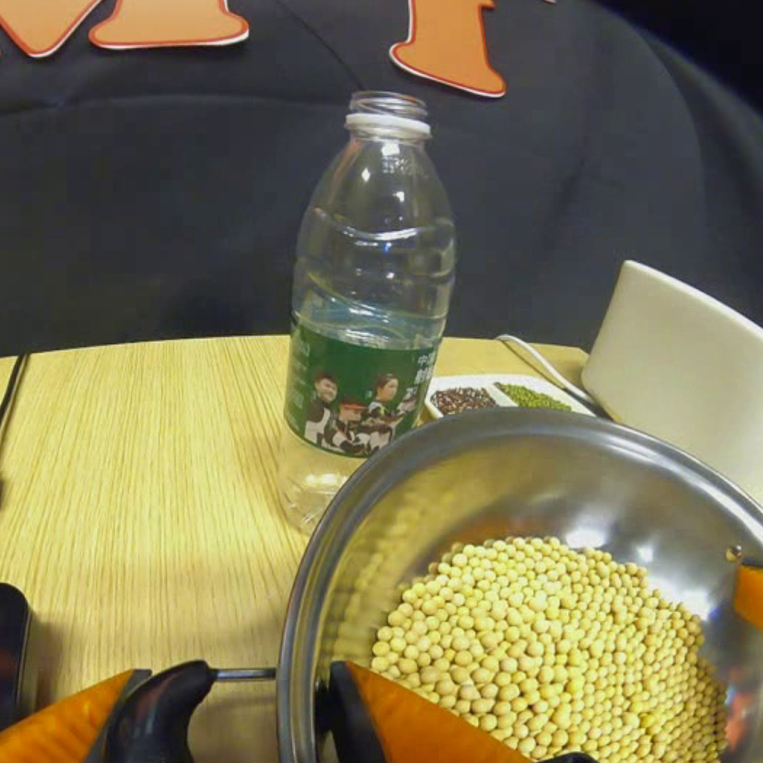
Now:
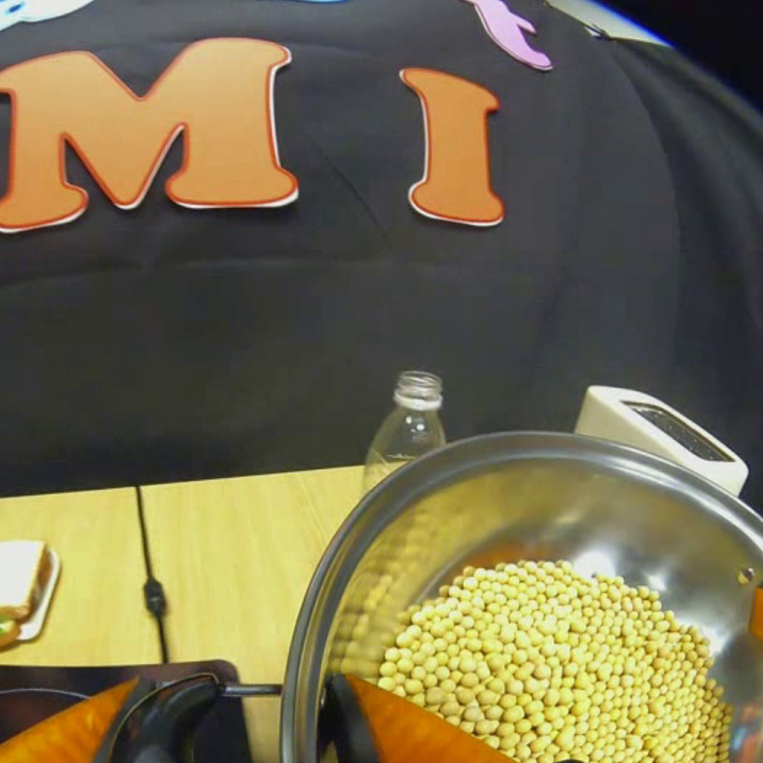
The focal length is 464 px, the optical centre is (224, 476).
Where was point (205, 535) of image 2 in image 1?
[89, 408]
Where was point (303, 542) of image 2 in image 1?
[224, 422]
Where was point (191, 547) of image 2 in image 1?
[65, 422]
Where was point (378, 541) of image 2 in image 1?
moved
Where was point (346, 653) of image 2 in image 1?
moved
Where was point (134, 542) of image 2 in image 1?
out of view
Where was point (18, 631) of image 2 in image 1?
out of view
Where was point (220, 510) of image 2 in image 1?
[119, 384]
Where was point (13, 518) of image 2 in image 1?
out of view
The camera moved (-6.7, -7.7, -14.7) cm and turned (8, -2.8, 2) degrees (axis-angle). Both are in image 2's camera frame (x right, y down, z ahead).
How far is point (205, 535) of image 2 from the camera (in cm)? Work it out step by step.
Same point in image 1: (89, 408)
Lens distortion: too large to triangulate
Depth: about 49.4 cm
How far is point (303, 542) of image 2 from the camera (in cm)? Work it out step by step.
Same point in image 1: (224, 422)
Lens distortion: too large to triangulate
Depth: about 47.6 cm
